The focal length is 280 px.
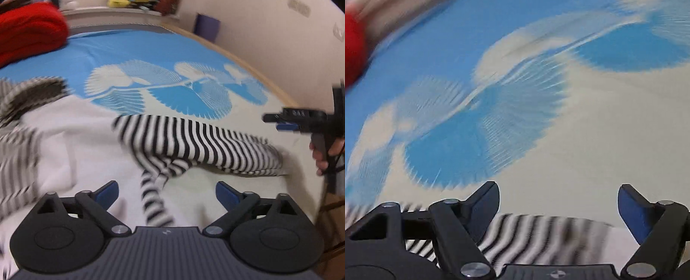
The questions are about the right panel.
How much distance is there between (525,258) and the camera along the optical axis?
230 mm

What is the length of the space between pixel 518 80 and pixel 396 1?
1027mm

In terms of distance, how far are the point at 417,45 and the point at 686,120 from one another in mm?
706

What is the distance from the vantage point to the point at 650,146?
0.250m

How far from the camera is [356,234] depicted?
0.246ft

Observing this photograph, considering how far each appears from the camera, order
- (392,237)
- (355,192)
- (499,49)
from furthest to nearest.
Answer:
1. (499,49)
2. (355,192)
3. (392,237)

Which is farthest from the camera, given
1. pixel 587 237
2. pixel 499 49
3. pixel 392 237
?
pixel 499 49

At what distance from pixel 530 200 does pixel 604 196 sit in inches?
2.80

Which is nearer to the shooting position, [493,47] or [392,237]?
[392,237]

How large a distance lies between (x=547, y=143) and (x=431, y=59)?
431 millimetres

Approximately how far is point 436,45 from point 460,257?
68.9cm

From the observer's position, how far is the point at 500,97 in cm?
41.4

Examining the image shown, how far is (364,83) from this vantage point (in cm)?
72.6

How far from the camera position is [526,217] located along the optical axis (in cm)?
25.6

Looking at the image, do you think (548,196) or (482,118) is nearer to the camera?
(548,196)

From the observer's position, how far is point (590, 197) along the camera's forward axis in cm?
24.3

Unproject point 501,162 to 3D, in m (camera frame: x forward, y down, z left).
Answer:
(0.329, 0.026, 0.019)

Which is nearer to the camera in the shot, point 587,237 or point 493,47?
point 587,237

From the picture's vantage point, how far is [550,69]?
1.342 ft

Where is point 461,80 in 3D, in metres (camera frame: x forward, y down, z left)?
(0.494, -0.106, 0.102)

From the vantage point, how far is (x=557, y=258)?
21.8 cm

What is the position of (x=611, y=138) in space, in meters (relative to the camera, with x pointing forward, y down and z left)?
(0.277, -0.001, -0.096)

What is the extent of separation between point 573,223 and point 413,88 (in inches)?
17.60
